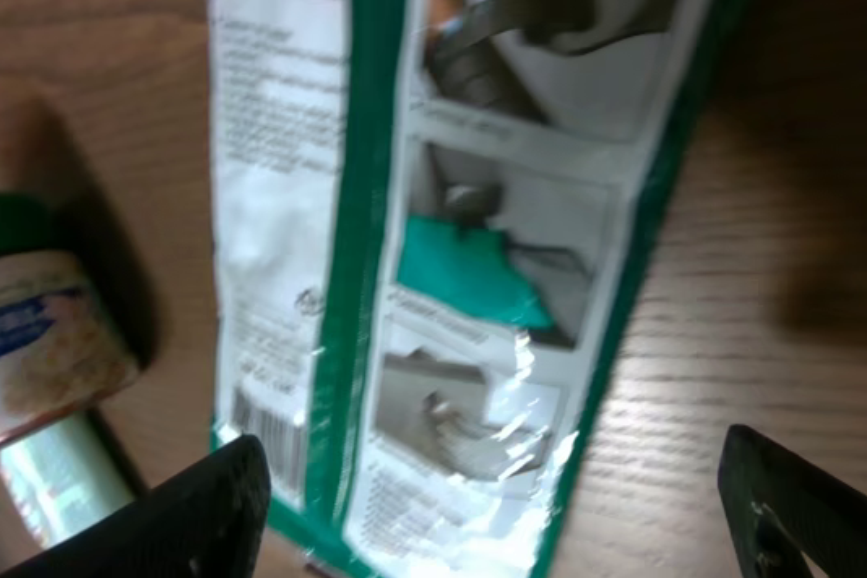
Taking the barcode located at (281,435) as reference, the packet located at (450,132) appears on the right side in the photo.
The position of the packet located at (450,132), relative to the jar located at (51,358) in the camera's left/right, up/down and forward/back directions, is 6 inches to the right, 2 inches up and 2 inches back.
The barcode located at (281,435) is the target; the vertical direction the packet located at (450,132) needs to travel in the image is down.
